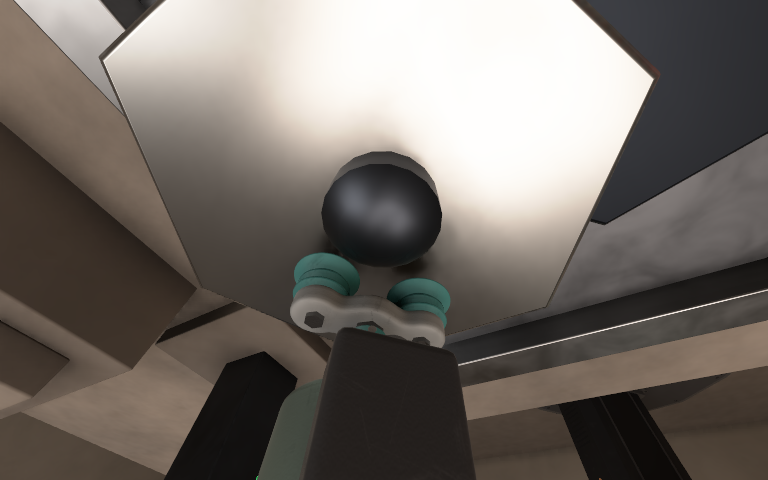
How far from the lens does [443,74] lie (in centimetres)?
11.8

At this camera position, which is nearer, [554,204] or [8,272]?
[554,204]

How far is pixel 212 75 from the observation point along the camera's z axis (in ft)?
0.40

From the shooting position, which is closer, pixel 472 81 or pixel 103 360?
pixel 472 81

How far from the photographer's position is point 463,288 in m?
0.18

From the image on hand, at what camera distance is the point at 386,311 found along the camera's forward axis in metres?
0.13

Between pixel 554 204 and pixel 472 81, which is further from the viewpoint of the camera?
pixel 554 204

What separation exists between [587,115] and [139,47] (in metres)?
0.18

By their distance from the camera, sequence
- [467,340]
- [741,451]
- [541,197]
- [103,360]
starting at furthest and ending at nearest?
[741,451] → [467,340] → [103,360] → [541,197]

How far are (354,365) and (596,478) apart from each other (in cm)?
95.6

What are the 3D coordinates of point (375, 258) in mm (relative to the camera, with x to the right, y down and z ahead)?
(-4, 9, 138)

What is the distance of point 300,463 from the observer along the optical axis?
7.1 cm

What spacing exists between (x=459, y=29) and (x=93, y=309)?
29.9cm

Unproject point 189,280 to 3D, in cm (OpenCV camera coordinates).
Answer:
(-19.3, 4.0, 29.9)

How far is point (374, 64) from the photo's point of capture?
0.12 m

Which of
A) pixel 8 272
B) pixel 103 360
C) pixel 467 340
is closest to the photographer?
pixel 8 272

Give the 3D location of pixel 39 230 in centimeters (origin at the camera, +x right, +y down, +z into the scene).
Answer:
(-24.5, -0.7, 21.4)

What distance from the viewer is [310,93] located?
0.409 feet

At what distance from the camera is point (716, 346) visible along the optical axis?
309 millimetres

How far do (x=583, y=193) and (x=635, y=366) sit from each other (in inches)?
12.36

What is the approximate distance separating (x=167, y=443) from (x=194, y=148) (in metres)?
0.64

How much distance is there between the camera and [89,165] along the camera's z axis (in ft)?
0.76

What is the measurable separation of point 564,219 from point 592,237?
0.10m
